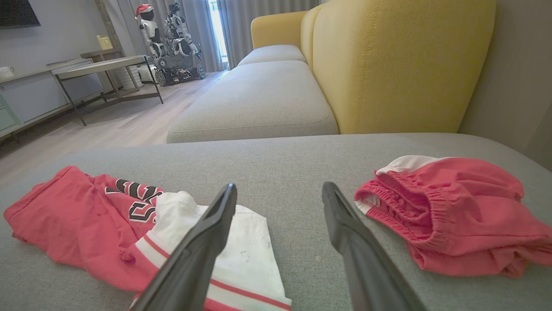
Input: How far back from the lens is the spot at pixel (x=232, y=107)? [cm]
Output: about 73 cm
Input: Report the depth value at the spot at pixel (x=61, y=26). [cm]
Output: about 227 cm
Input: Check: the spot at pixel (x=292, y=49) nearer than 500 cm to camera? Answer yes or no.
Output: yes
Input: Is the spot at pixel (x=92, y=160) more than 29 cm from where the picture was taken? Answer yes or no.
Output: yes
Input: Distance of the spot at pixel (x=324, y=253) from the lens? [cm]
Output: about 22 cm
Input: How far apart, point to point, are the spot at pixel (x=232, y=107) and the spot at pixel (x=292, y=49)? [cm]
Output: about 174 cm
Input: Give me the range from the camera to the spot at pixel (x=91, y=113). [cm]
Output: about 221 cm
